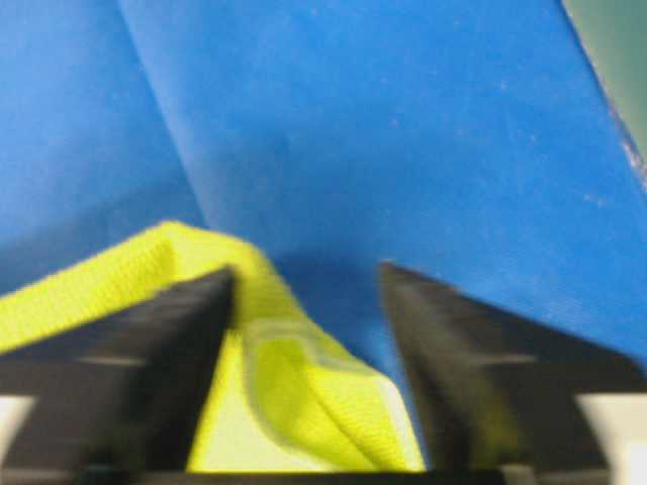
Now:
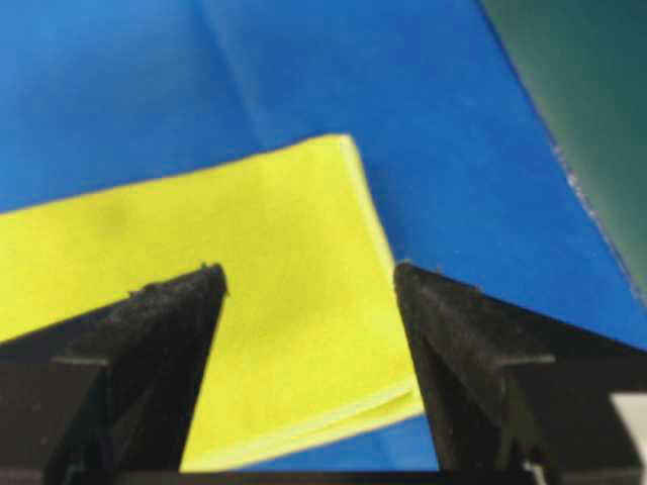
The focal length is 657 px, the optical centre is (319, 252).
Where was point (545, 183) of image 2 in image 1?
[614, 210]
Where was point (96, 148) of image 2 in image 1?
out of view
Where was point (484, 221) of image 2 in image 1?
[528, 277]
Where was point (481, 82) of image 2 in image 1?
[523, 55]
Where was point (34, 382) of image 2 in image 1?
on the gripper
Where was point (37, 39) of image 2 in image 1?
out of view
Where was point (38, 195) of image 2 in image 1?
out of view
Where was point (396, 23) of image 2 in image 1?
out of view
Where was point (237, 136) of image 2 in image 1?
[165, 162]
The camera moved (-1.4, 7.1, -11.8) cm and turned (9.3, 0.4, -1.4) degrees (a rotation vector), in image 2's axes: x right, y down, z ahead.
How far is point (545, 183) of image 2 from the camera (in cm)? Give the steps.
In image 1: (614, 210)
Lens distortion: small
Corrected for the turn = (614, 210) rotated by (-9.3, -0.4, 1.4) degrees = (609, 324)
Parallax in y = 324 - 183 = 141 px
Pixels from centre = 324 - 252 = 72 px
Depth = (focal length · move down - pixels from centre · move ahead) / parallax = (657 · 7.1 - 72 · (-11.8)) / 141 = (4664.7 - (-849.6)) / 141 = 5514.3 / 141 = 39.1 cm
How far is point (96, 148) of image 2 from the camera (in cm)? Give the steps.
In image 1: out of view, so can't triangulate
Estimated depth ≈ 35.8 cm
